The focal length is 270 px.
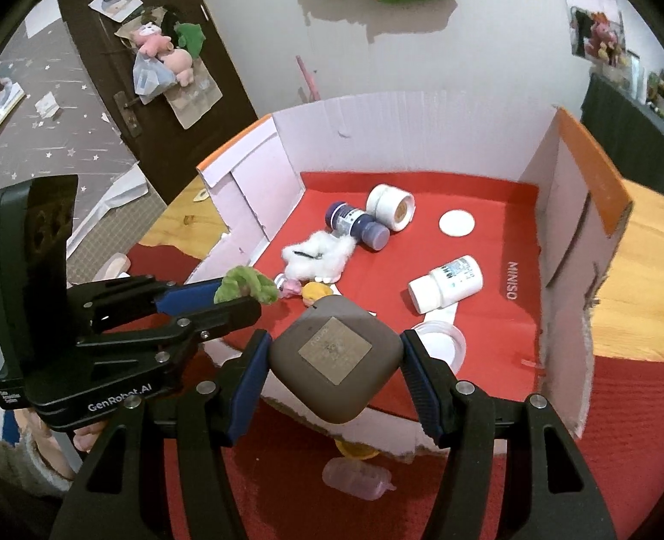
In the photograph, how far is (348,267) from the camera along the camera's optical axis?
0.22m

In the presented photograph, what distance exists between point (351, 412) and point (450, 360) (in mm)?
79

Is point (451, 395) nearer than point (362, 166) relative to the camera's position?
Yes

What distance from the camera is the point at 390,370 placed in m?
0.10

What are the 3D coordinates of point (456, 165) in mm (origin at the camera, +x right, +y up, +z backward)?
(109, 91, -201)

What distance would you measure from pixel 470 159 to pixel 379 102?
0.09 metres

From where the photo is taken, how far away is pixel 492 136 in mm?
163

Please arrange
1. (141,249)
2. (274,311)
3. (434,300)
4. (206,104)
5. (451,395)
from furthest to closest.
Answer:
(206,104) > (141,249) > (274,311) > (434,300) > (451,395)

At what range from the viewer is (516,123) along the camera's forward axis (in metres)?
0.14

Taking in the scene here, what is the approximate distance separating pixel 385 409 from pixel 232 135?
157.5 centimetres

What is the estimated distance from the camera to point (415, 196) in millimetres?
240

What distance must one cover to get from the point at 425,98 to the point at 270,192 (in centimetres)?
17.3

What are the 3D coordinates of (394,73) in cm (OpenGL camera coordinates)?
(27.0, 84.2, -88.7)

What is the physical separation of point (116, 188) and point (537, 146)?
4.134 ft

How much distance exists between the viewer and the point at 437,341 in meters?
0.15

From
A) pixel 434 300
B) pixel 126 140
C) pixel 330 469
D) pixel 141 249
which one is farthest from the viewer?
pixel 126 140

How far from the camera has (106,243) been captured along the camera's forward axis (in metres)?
0.80

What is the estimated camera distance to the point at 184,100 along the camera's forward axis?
96.2 centimetres

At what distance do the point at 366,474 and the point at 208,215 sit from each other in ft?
1.28

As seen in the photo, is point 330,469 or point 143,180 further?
point 143,180

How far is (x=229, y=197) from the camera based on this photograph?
219 mm

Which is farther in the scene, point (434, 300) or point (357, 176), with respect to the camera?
point (357, 176)

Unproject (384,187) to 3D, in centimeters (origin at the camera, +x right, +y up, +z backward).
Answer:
(4.4, 7.0, -21.5)
